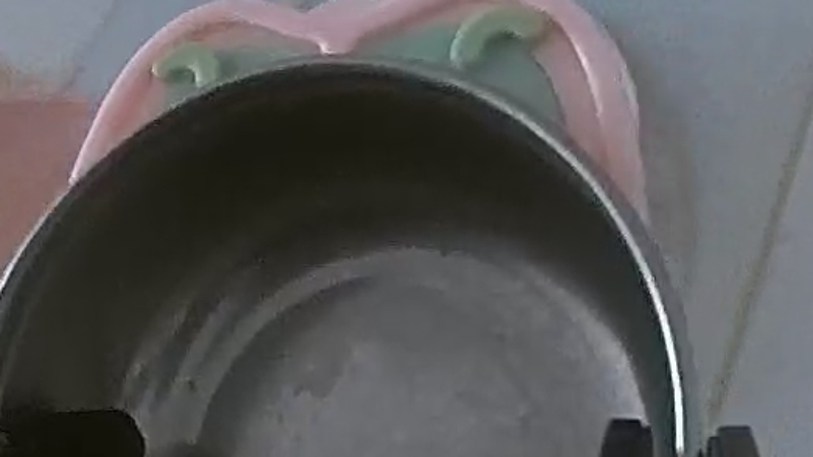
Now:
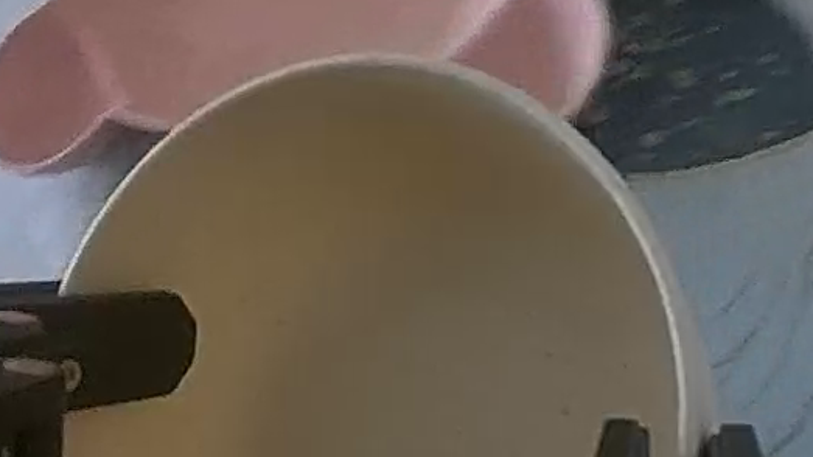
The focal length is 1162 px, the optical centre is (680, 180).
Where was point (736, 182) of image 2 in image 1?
out of view
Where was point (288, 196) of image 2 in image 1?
out of view
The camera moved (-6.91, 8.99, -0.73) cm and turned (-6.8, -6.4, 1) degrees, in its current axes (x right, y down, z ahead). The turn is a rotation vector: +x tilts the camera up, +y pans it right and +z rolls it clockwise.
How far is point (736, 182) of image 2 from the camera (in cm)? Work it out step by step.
Match in image 1: out of view, so can't triangulate
Depth ≈ 35.9 cm
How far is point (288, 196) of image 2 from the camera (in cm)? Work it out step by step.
Match in image 1: out of view, so can't triangulate
Depth ≈ 18.6 cm
